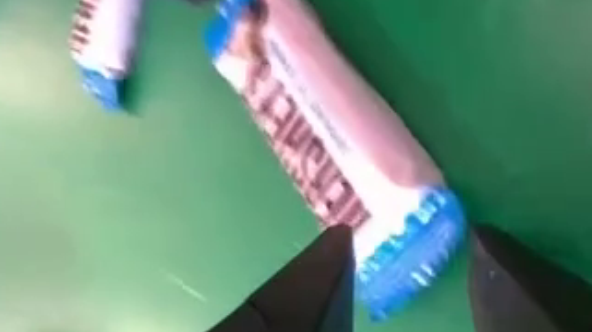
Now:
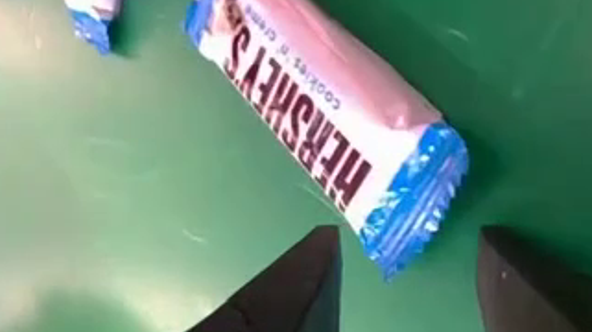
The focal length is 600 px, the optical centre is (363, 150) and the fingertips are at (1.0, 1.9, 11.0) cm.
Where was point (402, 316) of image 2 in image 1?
out of view
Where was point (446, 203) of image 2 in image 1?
[439, 264]
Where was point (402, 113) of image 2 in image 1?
[407, 169]
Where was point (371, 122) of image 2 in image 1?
[377, 174]
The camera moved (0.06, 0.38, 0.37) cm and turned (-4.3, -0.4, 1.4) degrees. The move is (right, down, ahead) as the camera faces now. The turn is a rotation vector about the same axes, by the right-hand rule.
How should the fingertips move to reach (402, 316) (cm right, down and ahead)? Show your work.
Match in image 1: out of view, so can't triangulate
Depth by eye ≈ 11.4 cm
Right of the camera = (x - centre x) × depth / focal length = (402 - 363) × 11.4 / 600 = 0.7 cm
Down from the camera = (y - centre y) × depth / focal length = (316 - 150) × 11.4 / 600 = 3.2 cm
From the fingertips = (right, down, depth) - fingertips = (0.7, 3.2, 11.4) - (1.0, 1.9, 11.0) = (-0.3, 1.3, 0.4) cm
If I closed now, would that point be between the fingertips? maybe
